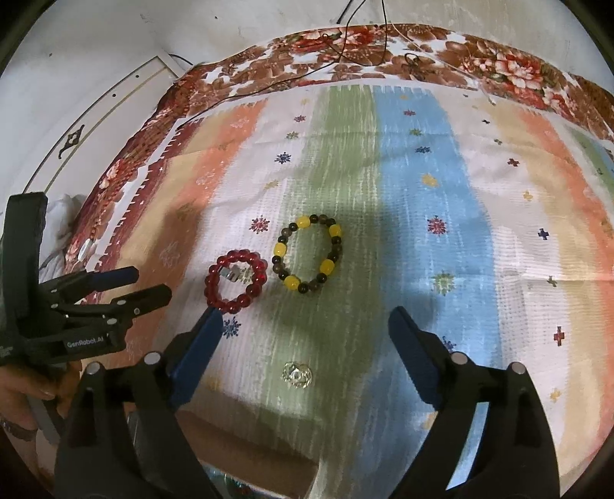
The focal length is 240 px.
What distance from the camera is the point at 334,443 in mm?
135

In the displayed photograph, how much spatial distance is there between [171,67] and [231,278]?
1.128 meters

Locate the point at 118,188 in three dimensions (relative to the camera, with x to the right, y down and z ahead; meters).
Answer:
(-0.479, -0.153, 0.441)

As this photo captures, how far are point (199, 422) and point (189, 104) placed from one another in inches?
30.86

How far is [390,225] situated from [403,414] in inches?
6.79

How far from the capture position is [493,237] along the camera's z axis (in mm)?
182

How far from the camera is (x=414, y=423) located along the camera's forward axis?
0.127 meters

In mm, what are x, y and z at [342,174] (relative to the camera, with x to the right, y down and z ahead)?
(43, -89, 271)

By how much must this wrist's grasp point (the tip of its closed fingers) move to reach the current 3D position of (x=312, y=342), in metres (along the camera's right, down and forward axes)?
(0.003, 0.041, 0.055)

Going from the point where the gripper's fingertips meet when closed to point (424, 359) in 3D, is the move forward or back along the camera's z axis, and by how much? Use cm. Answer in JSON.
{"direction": "back", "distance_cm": 5.4}

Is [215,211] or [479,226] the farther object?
[215,211]

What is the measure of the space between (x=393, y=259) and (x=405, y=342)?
12.0 centimetres

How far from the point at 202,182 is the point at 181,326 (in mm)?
224

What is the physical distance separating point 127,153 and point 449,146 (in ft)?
2.675

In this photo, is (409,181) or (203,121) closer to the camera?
(409,181)

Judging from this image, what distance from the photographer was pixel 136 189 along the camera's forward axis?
0.408 metres

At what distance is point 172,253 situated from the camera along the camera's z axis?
276 millimetres

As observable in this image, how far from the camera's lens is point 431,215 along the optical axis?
0.214m

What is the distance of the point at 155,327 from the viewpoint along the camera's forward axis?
22.2 centimetres

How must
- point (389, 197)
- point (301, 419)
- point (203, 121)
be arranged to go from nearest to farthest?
point (301, 419) < point (389, 197) < point (203, 121)

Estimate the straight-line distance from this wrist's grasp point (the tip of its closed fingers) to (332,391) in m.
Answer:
0.083

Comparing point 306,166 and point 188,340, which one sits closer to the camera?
point 188,340

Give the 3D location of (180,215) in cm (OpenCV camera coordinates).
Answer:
(-18.6, -4.8, 30.9)

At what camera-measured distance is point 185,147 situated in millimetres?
432

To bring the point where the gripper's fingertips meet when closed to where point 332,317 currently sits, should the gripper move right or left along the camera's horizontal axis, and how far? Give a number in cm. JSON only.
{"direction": "right", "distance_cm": 2.0}

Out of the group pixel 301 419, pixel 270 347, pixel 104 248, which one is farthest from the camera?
pixel 104 248

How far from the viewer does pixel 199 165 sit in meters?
0.368
